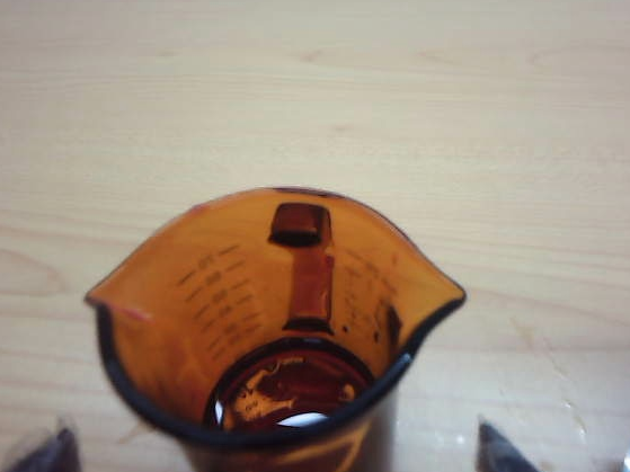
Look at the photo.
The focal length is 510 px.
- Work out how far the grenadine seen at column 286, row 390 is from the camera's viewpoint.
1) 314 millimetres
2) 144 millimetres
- 2
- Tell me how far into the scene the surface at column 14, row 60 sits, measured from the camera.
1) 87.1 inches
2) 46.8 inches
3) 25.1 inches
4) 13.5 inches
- 4
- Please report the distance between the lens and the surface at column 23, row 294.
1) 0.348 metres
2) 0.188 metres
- 2
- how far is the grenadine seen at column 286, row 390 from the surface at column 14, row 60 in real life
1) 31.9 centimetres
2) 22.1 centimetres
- 1
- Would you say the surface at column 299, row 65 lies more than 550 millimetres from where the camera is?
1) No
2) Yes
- 1
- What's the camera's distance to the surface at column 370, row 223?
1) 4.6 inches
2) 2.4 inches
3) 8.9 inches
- 1
